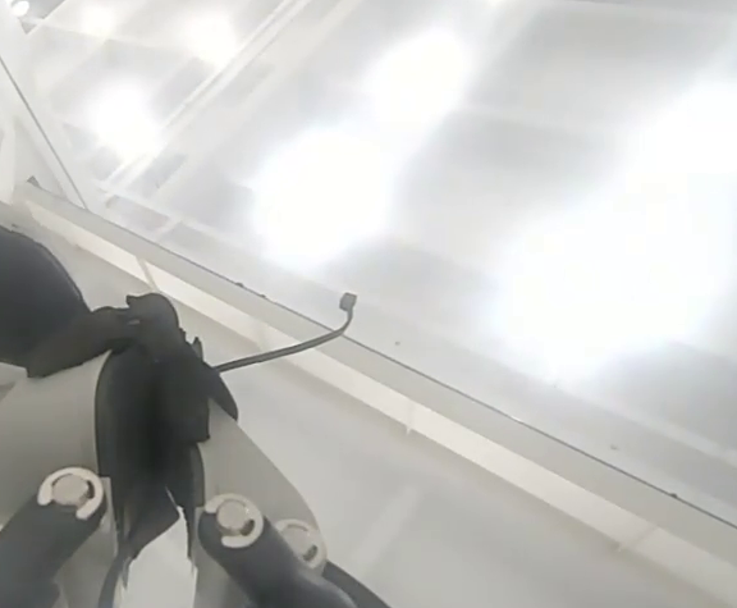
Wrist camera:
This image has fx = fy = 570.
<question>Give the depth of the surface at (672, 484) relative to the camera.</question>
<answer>~3.995 meters.</answer>
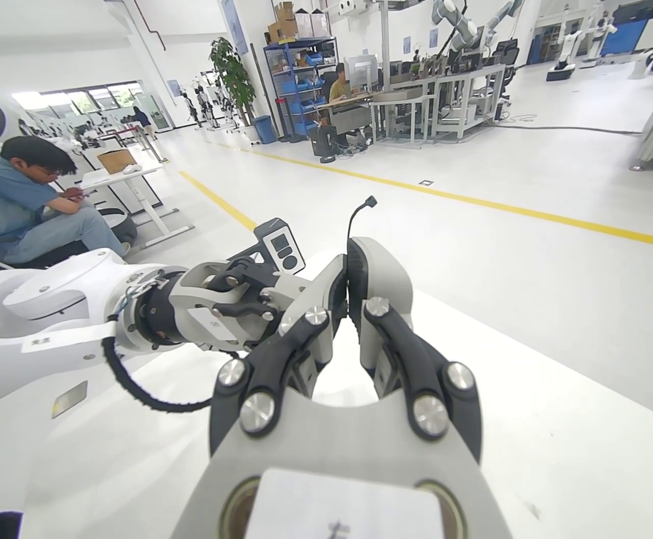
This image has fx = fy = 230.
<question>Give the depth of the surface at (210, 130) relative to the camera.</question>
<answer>~5.947 meters.</answer>
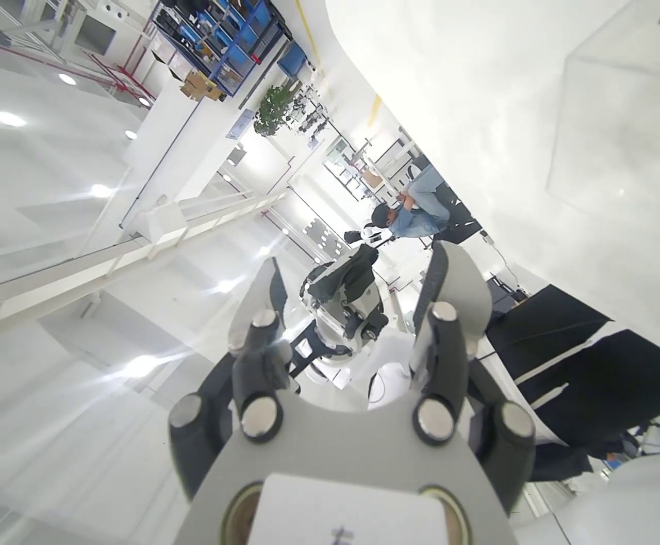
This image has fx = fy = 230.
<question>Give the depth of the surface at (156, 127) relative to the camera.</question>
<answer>~4.543 meters.</answer>
